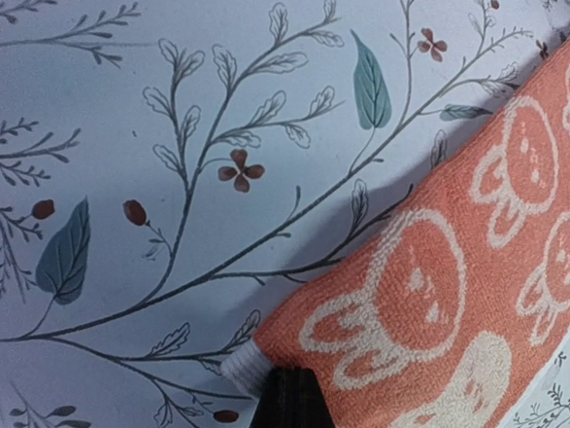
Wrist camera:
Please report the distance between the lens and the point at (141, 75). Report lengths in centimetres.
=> Estimated at 8.7 cm.
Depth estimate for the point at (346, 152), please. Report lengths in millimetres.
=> About 101 mm from the camera.
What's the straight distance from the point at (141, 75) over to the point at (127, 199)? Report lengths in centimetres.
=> About 3.7 cm.
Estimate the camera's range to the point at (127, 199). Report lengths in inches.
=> It's roughly 3.5 in from the lens.
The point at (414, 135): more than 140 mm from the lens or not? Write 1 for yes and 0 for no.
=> 0
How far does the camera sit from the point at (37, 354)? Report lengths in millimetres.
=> Roughly 82 mm.
